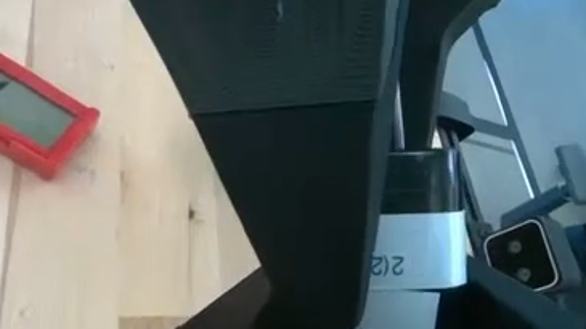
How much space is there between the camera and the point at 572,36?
9.343 ft

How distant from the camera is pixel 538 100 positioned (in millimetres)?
2294

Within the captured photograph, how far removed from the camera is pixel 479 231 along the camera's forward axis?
1.139ft

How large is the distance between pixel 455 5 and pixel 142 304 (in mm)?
174

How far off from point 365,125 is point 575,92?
2.864m

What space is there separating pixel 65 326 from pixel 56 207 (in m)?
0.051

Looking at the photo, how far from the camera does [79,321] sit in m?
0.208

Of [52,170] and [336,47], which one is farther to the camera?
[52,170]

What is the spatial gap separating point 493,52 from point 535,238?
2182 mm

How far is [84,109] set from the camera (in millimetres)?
238

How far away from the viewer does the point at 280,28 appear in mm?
63

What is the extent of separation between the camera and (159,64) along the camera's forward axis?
0.289 m

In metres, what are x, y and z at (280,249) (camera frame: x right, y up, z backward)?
(-0.002, -0.013, -0.077)

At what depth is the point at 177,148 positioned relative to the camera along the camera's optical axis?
270mm

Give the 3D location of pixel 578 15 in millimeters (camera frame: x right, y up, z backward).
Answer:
(1733, 905, -3071)

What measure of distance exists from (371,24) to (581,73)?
307.4 cm

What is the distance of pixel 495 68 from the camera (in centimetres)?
220.7

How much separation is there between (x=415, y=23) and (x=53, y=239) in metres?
0.173

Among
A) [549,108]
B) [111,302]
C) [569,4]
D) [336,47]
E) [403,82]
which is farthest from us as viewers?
[569,4]

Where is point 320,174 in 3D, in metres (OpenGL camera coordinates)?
(0.004, -0.001, -0.071)

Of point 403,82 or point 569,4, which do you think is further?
point 569,4

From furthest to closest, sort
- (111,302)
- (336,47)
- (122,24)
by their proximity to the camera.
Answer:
(122,24) → (111,302) → (336,47)

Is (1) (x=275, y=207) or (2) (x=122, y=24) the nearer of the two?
(1) (x=275, y=207)
